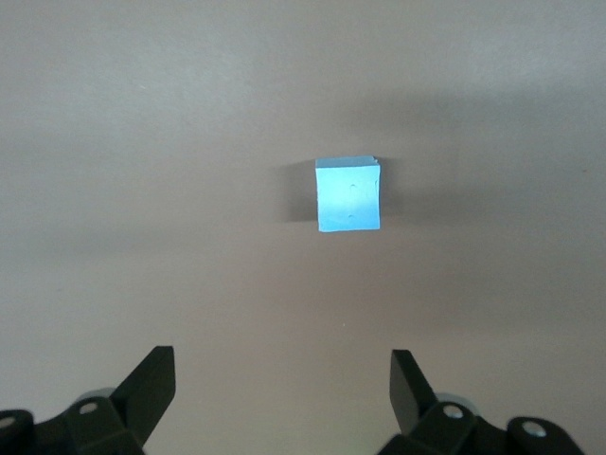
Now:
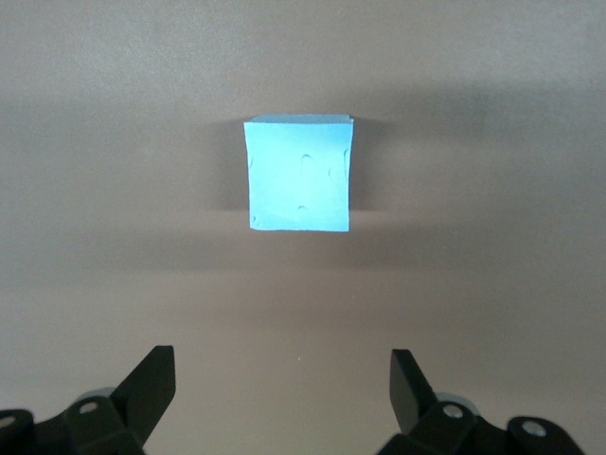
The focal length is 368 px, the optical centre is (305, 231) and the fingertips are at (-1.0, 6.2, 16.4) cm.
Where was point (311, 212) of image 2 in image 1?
[356, 218]
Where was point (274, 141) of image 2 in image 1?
[333, 178]
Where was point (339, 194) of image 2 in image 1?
[373, 207]
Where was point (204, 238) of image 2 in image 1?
[286, 240]
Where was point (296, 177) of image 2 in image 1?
[348, 198]
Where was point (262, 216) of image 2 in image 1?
[326, 223]
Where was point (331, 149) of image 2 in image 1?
[367, 180]
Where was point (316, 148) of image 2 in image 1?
[358, 180]
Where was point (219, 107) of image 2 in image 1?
[288, 155]
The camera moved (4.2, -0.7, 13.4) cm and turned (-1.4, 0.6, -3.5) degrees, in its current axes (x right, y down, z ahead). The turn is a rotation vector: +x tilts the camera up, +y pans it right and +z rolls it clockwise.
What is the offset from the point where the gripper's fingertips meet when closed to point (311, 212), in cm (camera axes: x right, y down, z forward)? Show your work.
Same point in image 1: (356, 218)
Lens distortion: small
Corrected for the turn = (356, 218) rotated by (1.4, -0.6, 3.5) degrees = (353, 212)
Shift in x = 353 - 311 = 42 px
Pixels from centre = 353 - 305 = 48 px
Depth = (focal length * move right - pixels from centre * move ahead) / shift = (368 * 4.2 - 48 * 13.4) / 42 = (1545.6 - 643.2) / 42 = 902.4 / 42 = 21.5 cm
Right of the camera = (x - centre x) * depth / focal length = (311 - 305) * 21.5 / 368 = 0.4 cm
Down from the camera = (y - centre y) * depth / focal length = (212 - 231) * 21.5 / 368 = -1.1 cm
Offset = (right, down, depth) - fingertips = (0.4, -1.1, 21.5) - (-1.0, 6.2, 16.4) = (1.4, -7.3, 5.1) cm
Would closing now pinch that exact spot? no
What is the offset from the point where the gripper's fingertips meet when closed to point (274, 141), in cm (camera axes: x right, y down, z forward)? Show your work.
Same point in image 1: (333, 178)
Lens distortion: small
Corrected for the turn = (333, 178) rotated by (1.4, -0.6, 3.5) degrees = (333, 171)
Shift in x = 333 - 274 = 59 px
Pixels from centre = 333 - 305 = 28 px
Depth = (focal length * move right - pixels from centre * move ahead) / shift = (368 * 4.2 - 28 * 13.4) / 59 = (1545.6 - 375.2) / 59 = 1170.4 / 59 = 19.8 cm
Right of the camera = (x - centre x) * depth / focal length = (274 - 305) * 19.8 / 368 = -1.7 cm
Down from the camera = (y - centre y) * depth / focal length = (141 - 231) * 19.8 / 368 = -4.8 cm
Offset = (right, down, depth) - fingertips = (-1.7, -4.8, 19.8) - (-1.0, 6.2, 16.4) = (-0.7, -11.0, 3.4) cm
Would closing now pinch that exact spot? no
